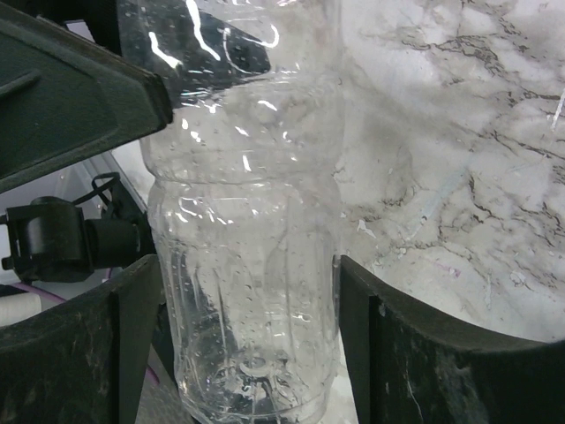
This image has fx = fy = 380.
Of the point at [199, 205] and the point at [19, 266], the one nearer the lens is the point at [199, 205].
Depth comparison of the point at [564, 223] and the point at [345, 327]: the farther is the point at [564, 223].
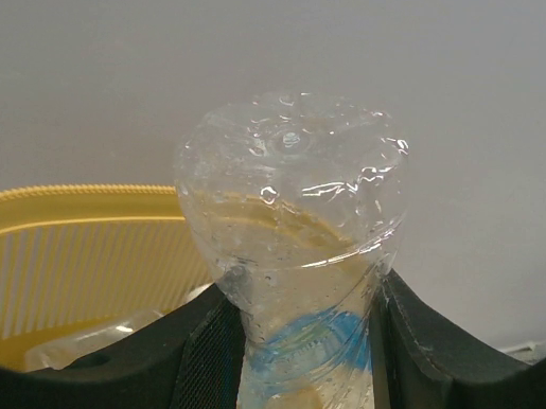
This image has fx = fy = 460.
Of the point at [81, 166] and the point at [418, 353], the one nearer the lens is the point at [418, 353].
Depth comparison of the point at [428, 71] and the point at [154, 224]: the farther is the point at [428, 71].
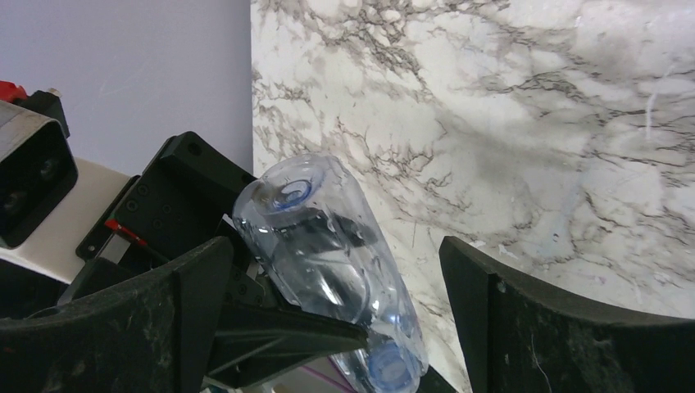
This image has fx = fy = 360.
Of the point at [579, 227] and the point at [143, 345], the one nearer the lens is the point at [143, 345].
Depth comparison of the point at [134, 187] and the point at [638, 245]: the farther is the point at [638, 245].
